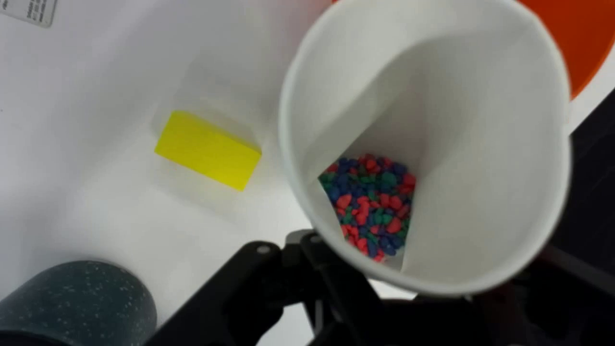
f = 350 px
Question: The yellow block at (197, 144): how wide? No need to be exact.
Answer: About 3 centimetres.

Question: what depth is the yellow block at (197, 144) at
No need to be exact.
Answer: About 21 centimetres.

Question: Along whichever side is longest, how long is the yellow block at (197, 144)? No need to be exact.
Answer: I'd say 6 centimetres.

